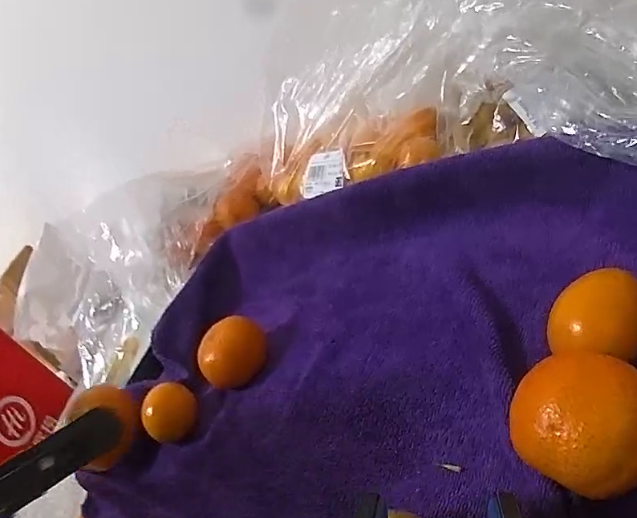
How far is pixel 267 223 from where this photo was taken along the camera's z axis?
1.136 feet

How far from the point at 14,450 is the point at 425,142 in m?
0.814

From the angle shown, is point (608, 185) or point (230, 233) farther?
point (230, 233)

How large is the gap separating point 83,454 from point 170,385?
91 millimetres

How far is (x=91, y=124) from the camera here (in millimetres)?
644

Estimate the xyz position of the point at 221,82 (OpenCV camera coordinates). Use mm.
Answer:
(-113, -195, 514)

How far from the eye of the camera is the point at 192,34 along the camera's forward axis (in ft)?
1.585

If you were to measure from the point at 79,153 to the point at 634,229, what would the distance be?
29.19 inches

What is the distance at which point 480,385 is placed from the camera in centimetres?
17.0

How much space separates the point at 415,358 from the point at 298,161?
0.256 meters

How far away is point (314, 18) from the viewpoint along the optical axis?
1.211 feet

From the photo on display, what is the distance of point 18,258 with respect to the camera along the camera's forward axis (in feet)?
2.970

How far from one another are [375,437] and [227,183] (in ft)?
1.114

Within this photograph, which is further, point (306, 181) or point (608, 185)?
point (306, 181)

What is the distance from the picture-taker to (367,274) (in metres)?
0.277

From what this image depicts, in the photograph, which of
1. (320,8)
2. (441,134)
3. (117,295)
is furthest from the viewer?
(117,295)

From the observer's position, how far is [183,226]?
0.453 meters

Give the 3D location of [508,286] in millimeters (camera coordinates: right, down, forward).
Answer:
(80, 10, 200)

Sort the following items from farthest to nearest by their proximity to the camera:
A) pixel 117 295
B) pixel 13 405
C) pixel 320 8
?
pixel 13 405, pixel 117 295, pixel 320 8

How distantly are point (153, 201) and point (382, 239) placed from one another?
0.261m

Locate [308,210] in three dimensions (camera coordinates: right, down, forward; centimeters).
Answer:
(-0.7, -3.2, 32.1)

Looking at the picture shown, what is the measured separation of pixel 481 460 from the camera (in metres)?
0.146
